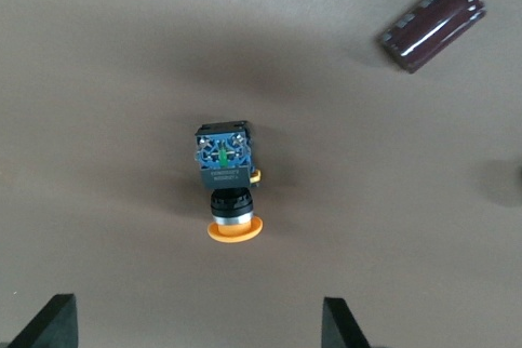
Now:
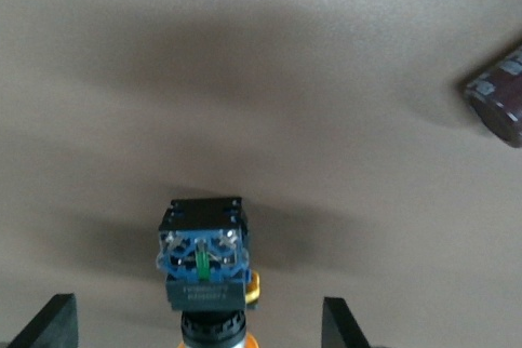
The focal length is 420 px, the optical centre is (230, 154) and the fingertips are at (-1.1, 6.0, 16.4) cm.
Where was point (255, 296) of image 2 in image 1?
[256, 180]
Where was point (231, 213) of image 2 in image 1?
[240, 126]
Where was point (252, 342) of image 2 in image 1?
[257, 219]
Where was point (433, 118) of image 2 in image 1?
[365, 61]
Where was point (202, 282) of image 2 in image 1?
[222, 168]
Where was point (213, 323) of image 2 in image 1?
[230, 197]
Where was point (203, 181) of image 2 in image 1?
[221, 111]
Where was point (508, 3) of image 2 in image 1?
out of view
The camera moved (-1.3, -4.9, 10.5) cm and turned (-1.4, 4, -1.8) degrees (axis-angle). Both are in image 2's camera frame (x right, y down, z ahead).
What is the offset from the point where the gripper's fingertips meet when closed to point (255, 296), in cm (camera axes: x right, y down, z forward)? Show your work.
Same point in image 1: (256, 180)
Lens distortion: small
Without the rotation = (256, 180) rotated by (1.4, -4, 1.8) degrees = (226, 170)
Parallax in y = 170 - 296 = -126 px
Pixels from centre = 170 - 154 = 16 px
Depth = (focal length * move down - pixels from centre * move ahead) / parallax = (420 * (-4.9) - 16 * 10.5) / (-126) = (-2058 - 168) / (-126) = -2226 / (-126) = 17.7 cm
Right of the camera = (x - centre x) * depth / focal length = (255 - 230) * 17.7 / 420 = 1.1 cm
Down from the camera = (y - centre y) * depth / focal length = (296 - 154) * 17.7 / 420 = 6.0 cm
Offset = (right, down, depth) - fingertips = (1.1, 6.0, 17.7) - (-1.1, 6.0, 16.4) = (2.2, 0.0, 1.3) cm
Would closing now pinch that exact spot? maybe
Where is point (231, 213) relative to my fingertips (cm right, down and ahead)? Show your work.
Same point in image 1: (240, 126)
Lens distortion: small
Without the rotation = (240, 126) rotated by (1.4, -4, 1.8) degrees = (212, 116)
Parallax in y = 116 - 213 = -97 px
Pixels from centre = 116 - 154 = -38 px
Depth = (focal length * move down - pixels from centre * move ahead) / parallax = (420 * (-4.9) - (-38) * 10.5) / (-97) = (-2058 - (-399)) / (-97) = -1659 / (-97) = 17.1 cm
Right of the camera = (x - centre x) * depth / focal length = (231 - 230) * 17.1 / 420 = 0.0 cm
Down from the camera = (y - centre y) * depth / focal length = (213 - 154) * 17.1 / 420 = 2.4 cm
Offset = (right, down, depth) - fingertips = (0.0, 2.4, 17.1) - (-1.1, 6.0, 16.4) = (1.1, -3.6, 0.7) cm
Would closing now pinch that exact spot? no
